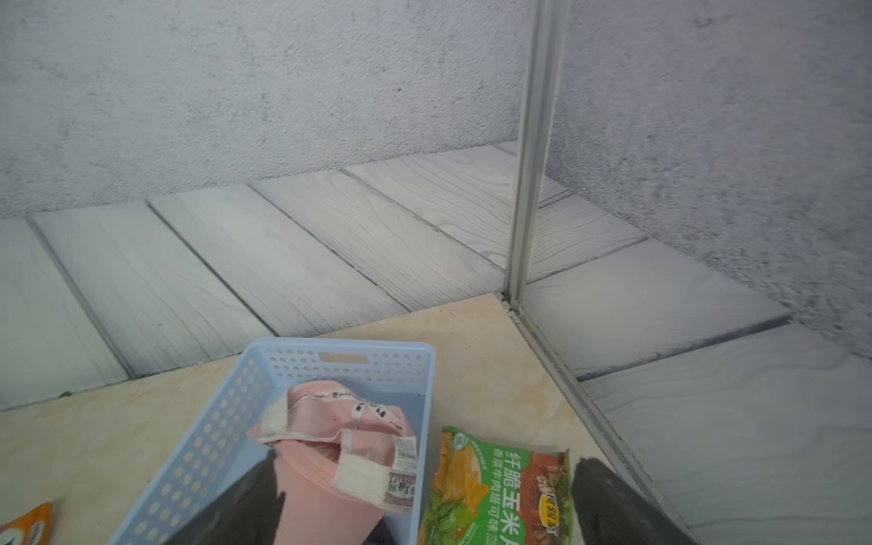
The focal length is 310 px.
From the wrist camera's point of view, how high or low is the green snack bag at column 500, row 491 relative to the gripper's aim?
Down by 19.4 cm

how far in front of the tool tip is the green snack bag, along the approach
Roughly 11.4 cm

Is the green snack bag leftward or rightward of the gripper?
Right

